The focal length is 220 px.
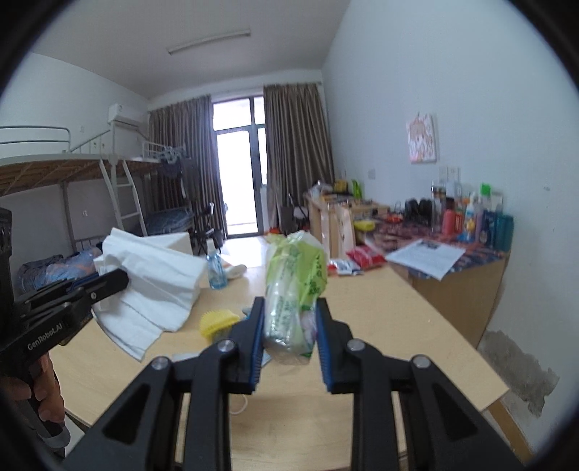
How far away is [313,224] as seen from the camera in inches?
110.11

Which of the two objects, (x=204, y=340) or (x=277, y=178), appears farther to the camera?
(x=277, y=178)

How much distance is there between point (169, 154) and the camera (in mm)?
2618

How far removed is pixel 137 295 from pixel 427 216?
125.5 cm

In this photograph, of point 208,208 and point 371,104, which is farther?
point 208,208

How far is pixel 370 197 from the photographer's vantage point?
7.048 feet

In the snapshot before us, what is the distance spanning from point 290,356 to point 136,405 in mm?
72

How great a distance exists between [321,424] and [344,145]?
3.134 m

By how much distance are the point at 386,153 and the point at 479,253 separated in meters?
1.349

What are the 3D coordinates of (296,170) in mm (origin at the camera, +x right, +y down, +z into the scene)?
(111, -1270, 3569)

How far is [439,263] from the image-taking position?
56.5cm

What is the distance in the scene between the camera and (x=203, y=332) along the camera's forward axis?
318mm

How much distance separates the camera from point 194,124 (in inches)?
128.80

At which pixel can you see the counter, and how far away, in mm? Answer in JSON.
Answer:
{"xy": [398, 326], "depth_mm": 350}

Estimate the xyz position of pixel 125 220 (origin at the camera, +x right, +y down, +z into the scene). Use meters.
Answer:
(-2.627, -0.428, 2.825)

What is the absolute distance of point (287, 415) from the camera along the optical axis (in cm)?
21.1

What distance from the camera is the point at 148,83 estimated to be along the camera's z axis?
2.453m

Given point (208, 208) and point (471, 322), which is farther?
point (208, 208)
